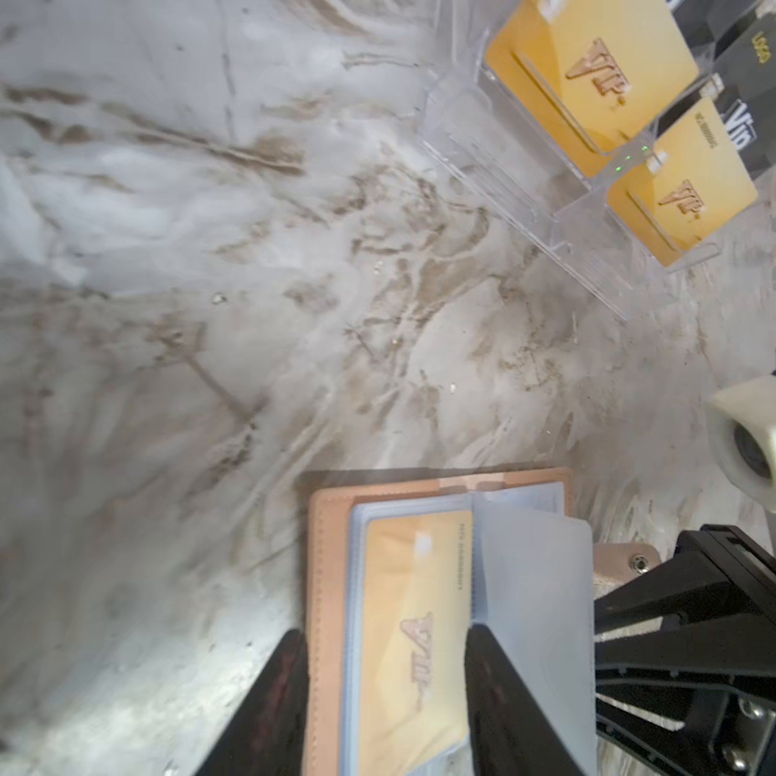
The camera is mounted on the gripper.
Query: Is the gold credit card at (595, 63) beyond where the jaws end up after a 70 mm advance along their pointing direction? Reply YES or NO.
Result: YES.
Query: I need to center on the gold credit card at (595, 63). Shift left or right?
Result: Right.
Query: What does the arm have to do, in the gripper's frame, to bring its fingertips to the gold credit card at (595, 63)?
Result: Right by 88 mm; up by 125 mm; forward by 162 mm.
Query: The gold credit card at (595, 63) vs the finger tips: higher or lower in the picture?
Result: Higher.
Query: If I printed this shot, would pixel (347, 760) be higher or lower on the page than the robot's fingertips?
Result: Lower.
